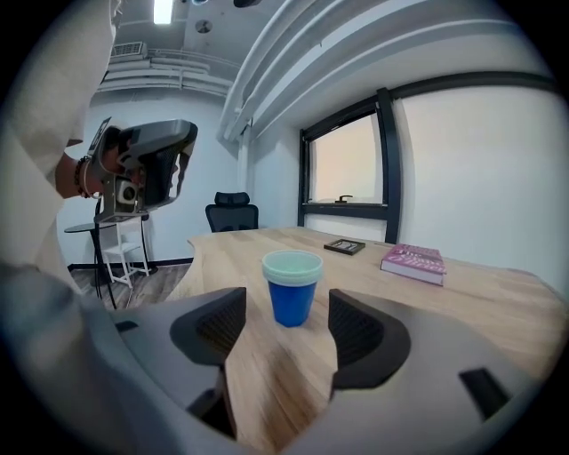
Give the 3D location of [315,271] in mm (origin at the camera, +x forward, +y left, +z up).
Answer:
(133, -31, -51)

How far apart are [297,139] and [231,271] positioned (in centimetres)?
155.3

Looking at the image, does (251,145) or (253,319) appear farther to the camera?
(251,145)

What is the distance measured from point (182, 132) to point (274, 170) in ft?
4.589

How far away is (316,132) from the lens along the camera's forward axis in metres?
1.216

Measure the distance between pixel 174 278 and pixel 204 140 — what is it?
207.1 cm

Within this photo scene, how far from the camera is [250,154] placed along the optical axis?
1875 millimetres

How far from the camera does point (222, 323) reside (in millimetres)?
61

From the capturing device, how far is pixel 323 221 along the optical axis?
1303 millimetres

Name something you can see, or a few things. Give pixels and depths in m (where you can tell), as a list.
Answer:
- pink book [415,264]
- blue paper cup [292,289]: 0.131 m
- white stand [120,250]
- black office chair [232,212]: 1.254 m

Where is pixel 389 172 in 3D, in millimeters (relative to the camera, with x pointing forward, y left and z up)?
(699, -675, 320)

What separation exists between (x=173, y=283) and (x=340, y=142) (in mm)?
2264

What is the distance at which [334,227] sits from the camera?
3.904 ft

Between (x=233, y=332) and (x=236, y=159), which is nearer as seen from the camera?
(x=233, y=332)

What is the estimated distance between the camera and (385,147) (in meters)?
0.708

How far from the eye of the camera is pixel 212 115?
1766 mm

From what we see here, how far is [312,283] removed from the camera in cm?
13.7

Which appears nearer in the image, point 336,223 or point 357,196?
point 357,196
